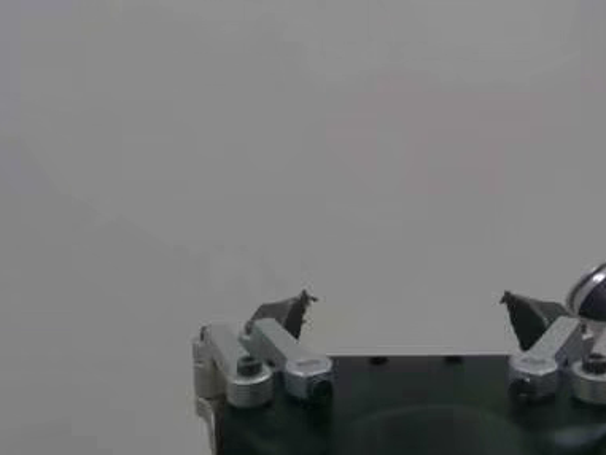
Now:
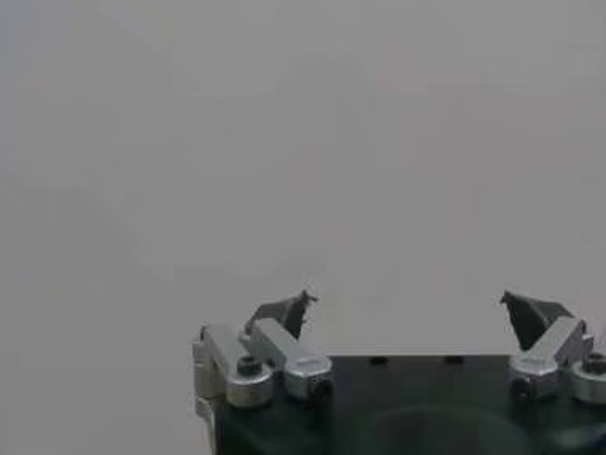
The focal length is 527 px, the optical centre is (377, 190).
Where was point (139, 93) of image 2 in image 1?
[62, 56]
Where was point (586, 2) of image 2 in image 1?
out of view
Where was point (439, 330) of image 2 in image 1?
[380, 300]
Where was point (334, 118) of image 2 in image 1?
[272, 86]
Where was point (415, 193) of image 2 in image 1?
[356, 163]
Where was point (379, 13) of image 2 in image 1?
out of view
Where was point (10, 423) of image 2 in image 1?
out of view
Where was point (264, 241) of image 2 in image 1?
[200, 212]
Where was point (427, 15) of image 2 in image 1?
out of view
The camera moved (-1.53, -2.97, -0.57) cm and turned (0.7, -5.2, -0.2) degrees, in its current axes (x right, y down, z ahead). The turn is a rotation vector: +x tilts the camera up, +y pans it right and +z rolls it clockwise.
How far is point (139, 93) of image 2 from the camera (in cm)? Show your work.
Same point in image 1: (62, 56)
Lens distortion: small
With the camera's turn undone = (62, 56) rotated by (-0.7, 5.2, 0.2) degrees = (125, 68)
Disparity in y = 68 - 93 = -25 px
Pixels from centre = 68 - 190 = -122 px
Depth = (focal length * move down - pixels from centre * move ahead) / disparity = (527 * (-2.97) - (-122) * (-0.57)) / (-25) = (-1565.19 - 69.54) / (-25) = -1634.73 / (-25) = 65.4 cm
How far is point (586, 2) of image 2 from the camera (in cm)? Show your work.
Same point in image 1: out of view, so can't triangulate
Depth by eye ~ 72.0 cm
